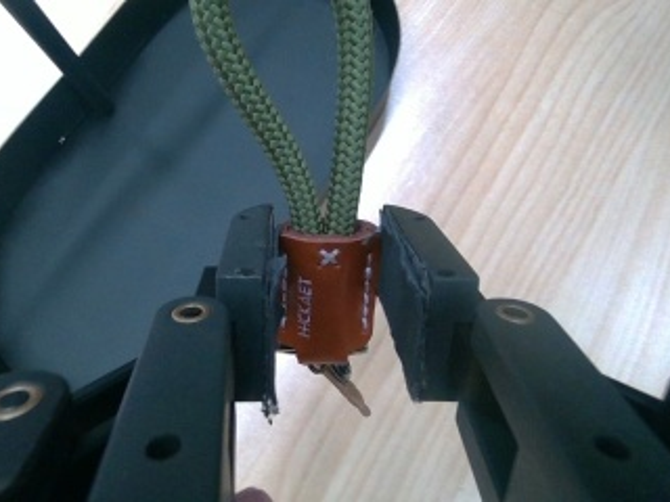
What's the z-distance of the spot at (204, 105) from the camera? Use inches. 10.5 in.
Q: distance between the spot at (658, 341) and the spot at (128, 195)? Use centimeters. 29.1 cm.
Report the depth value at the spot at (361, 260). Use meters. 0.097 m.
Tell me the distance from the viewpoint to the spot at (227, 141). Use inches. 10.3 in.
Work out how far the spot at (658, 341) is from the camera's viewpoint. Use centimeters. 24.0 cm.
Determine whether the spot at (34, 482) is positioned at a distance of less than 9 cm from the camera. Yes.
